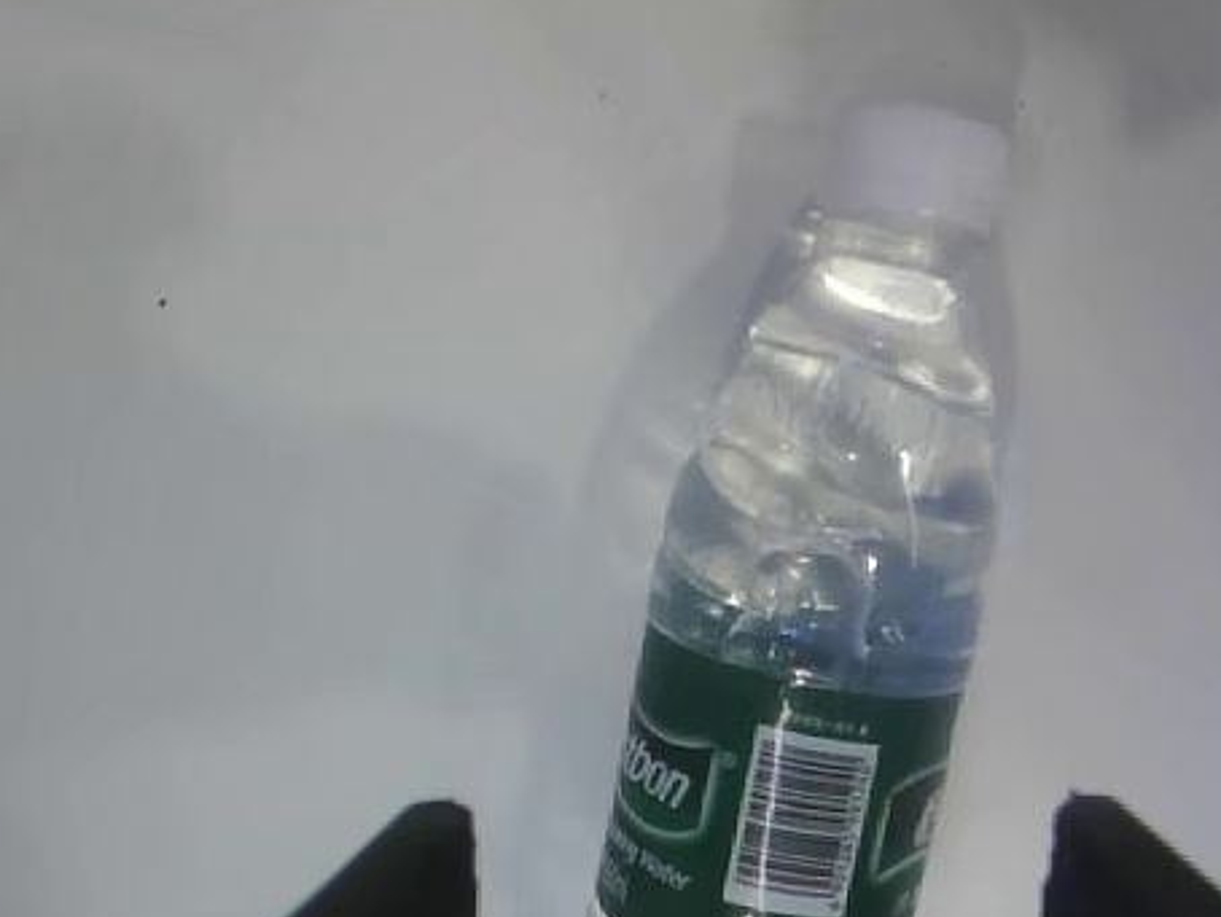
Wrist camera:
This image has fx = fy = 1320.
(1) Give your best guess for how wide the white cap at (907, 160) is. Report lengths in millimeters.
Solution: 18mm
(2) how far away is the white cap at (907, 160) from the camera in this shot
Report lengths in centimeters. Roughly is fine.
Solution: 22cm
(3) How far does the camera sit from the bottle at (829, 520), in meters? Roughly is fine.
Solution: 0.22m
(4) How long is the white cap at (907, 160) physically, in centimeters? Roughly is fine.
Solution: 3cm
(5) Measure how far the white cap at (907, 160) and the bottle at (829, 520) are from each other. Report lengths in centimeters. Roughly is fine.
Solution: 6cm
